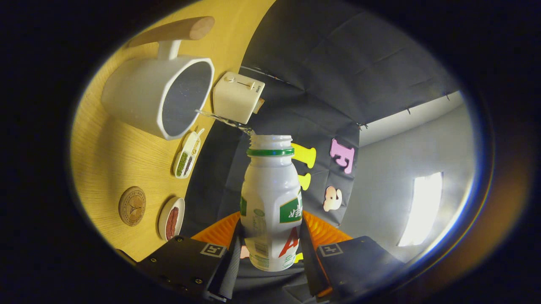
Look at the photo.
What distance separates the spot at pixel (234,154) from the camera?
33 in.
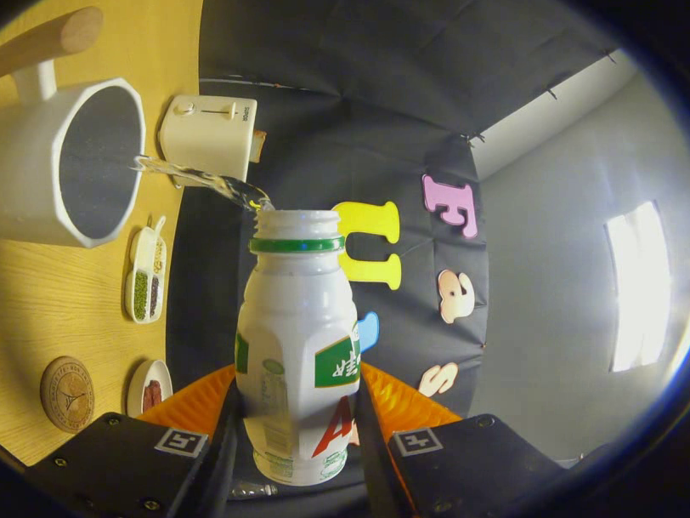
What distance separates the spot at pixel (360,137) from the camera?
44 in.
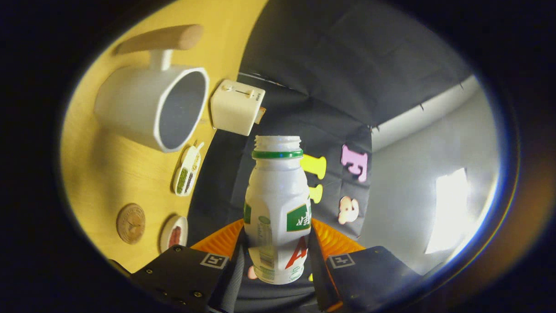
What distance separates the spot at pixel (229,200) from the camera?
30 in.
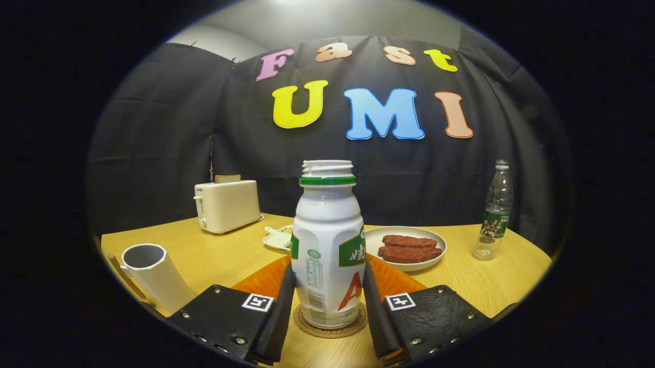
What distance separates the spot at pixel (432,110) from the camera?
23 in.
